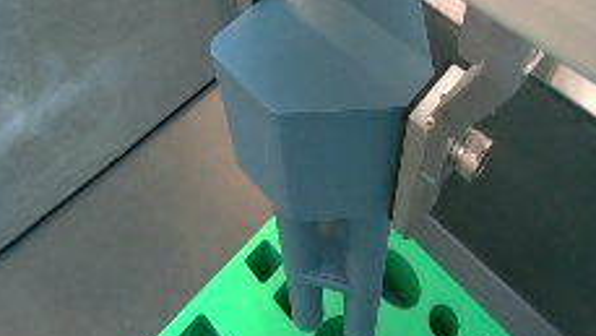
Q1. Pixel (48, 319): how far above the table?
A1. Its height is 0.0 cm.

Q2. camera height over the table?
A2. It's 37.7 cm up.

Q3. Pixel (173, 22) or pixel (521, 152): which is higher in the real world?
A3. Pixel (521, 152) is higher.

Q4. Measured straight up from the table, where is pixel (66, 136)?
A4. Its height is 3.9 cm.

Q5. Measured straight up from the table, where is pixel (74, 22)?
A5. Its height is 10.3 cm.

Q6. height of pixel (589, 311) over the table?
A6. Its height is 4.1 cm.

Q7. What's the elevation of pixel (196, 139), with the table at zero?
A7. It's 0.0 cm up.

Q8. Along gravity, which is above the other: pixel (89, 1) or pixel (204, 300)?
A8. Pixel (89, 1) is higher.

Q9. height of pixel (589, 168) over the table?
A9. It's 14.0 cm up.

